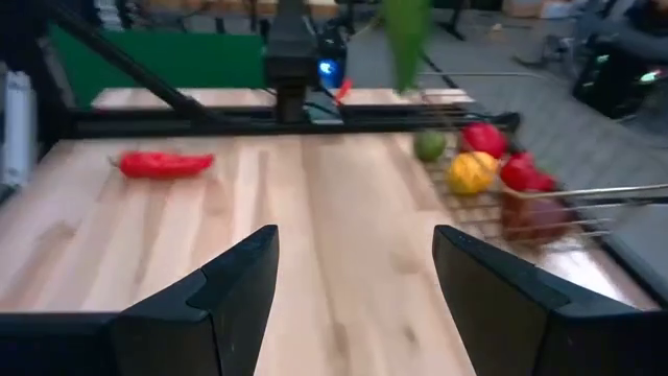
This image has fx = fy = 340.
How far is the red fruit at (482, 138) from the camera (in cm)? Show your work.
Physical span ≈ 6.5 cm
Edge pixels: (463, 133), (506, 144)
Span in the image = sqrt((506 - 463)^2 + (144 - 133)^2) = 44 px
Depth = focal length * physical span / span in the image = 340 * 6.5 / 44 = 50.2 cm
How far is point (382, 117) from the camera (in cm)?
63.4
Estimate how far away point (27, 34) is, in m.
0.438
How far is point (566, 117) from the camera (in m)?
2.613
